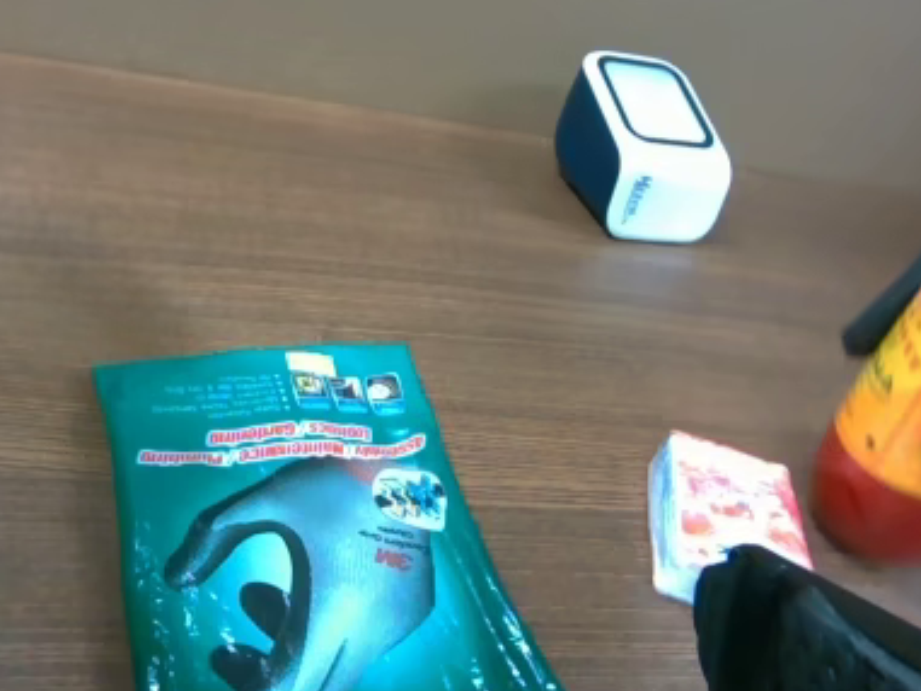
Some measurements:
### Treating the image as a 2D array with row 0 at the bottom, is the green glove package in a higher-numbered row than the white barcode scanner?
No

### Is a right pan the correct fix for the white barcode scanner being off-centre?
Yes

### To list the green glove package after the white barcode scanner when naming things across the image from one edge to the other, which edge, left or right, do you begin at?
Right

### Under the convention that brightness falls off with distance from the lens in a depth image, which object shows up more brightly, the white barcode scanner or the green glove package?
The green glove package

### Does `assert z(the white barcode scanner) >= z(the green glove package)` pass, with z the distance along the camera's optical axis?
Yes

